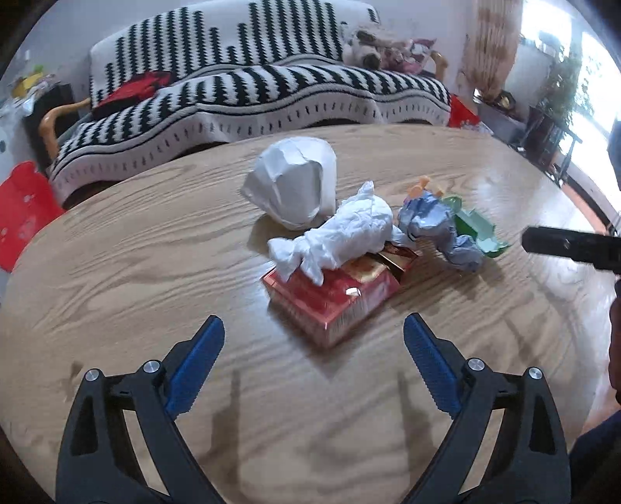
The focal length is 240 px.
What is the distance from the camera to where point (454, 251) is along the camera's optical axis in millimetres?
153

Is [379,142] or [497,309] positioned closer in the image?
[497,309]

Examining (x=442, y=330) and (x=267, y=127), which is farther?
(x=267, y=127)

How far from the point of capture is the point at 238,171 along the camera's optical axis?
264mm

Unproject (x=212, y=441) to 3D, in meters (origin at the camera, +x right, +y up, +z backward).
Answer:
(-0.057, -0.110, -0.095)

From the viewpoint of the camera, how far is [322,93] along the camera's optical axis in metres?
0.628

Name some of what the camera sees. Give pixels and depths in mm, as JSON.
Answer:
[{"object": "wooden desk", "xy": [135, 251], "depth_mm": 183}, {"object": "crumpled bluish wrapper", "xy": [434, 228], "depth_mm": 133}, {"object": "red box", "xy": [330, 299], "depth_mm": 128}, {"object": "white paper bag", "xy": [295, 182], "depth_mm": 160}, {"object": "black-and-white striped throw", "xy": [271, 89], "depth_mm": 581}, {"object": "crumpled white tissue", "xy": [341, 237], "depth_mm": 131}]

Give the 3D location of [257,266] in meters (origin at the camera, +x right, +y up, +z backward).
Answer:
(-0.040, -0.012, -0.177)

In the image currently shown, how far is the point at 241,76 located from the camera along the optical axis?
0.610 metres

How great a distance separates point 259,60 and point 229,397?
1208 millimetres

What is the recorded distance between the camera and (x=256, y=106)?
58.8 cm

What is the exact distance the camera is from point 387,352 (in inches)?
5.33

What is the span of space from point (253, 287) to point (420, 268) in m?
0.130

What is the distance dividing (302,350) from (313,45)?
4.284 ft

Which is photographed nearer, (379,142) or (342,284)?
(342,284)

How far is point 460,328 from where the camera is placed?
14.3cm

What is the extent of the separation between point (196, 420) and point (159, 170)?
315 mm

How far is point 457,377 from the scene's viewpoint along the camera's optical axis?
0.063 metres
